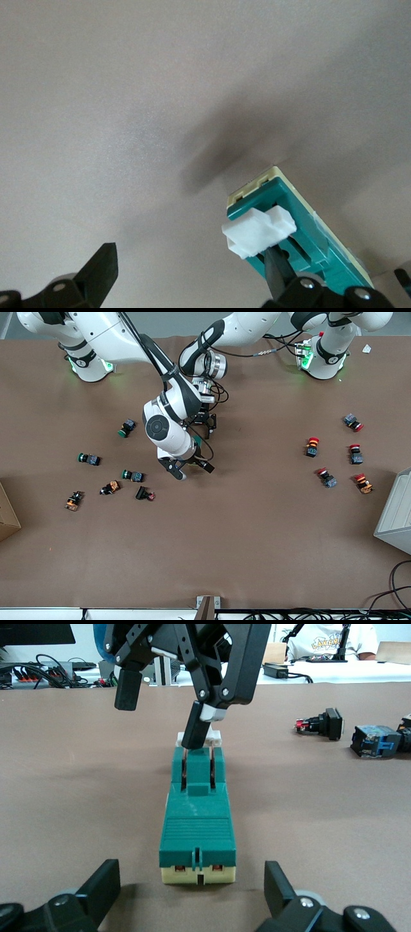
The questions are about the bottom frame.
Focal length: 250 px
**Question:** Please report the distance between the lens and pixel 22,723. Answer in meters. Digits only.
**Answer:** 0.420

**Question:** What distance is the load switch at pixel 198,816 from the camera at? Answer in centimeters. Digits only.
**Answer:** 15.9

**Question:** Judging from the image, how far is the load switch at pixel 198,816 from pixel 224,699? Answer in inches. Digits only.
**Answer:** 3.2

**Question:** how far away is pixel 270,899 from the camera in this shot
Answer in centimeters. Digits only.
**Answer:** 13.4

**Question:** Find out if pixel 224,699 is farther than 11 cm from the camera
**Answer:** yep

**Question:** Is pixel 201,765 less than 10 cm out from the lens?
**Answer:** nope

